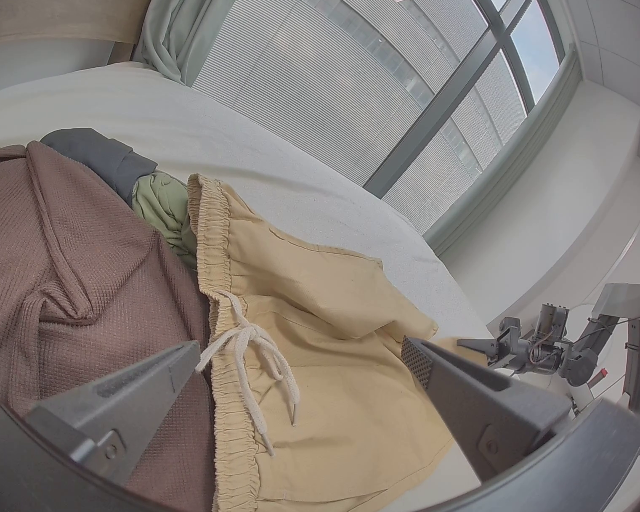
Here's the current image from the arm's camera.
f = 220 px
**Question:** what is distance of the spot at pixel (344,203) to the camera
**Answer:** 0.762 metres

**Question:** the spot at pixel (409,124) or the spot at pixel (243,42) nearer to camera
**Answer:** the spot at pixel (243,42)

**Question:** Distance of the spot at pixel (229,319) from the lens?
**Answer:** 0.163 metres

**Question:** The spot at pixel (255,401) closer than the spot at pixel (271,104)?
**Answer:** yes

